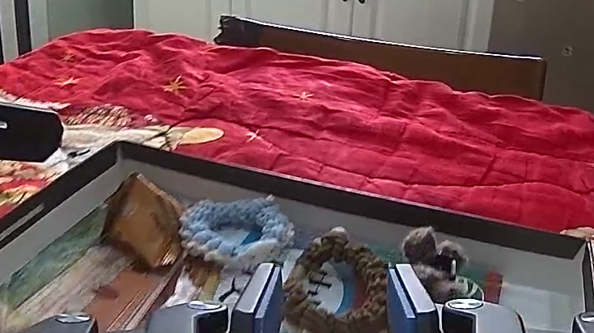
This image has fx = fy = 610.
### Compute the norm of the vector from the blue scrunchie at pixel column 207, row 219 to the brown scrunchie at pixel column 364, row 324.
roughly 12.6 centimeters

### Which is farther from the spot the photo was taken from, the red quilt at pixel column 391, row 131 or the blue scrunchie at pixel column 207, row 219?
My answer is the red quilt.

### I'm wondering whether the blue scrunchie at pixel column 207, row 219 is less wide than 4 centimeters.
no

